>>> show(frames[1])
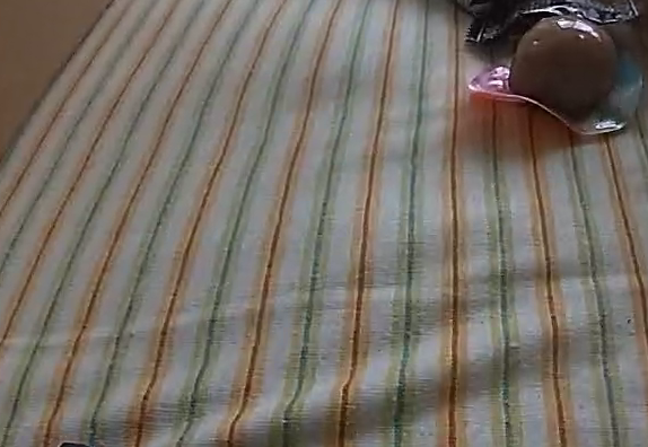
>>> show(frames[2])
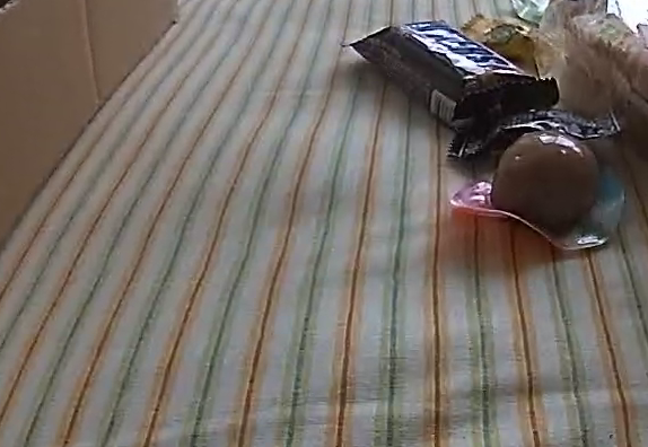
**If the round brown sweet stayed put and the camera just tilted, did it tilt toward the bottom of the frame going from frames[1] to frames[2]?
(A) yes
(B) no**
B

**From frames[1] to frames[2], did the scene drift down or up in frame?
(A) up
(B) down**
B

